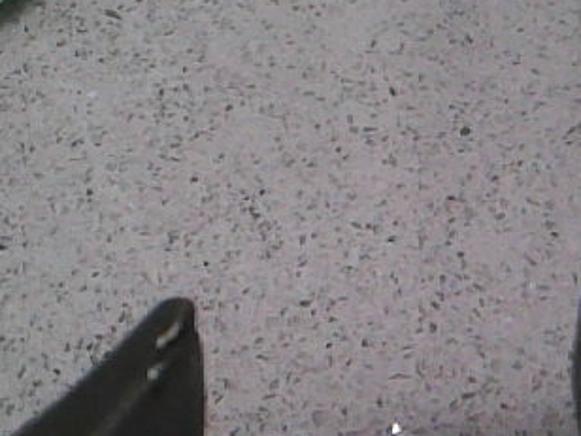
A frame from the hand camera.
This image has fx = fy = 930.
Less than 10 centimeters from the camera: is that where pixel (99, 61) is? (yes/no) No.
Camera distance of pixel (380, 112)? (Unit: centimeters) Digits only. 29
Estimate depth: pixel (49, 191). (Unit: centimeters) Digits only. 28
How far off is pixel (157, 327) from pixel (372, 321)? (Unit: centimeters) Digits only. 15
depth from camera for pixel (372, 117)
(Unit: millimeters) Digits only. 286
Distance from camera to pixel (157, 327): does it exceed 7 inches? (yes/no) No.
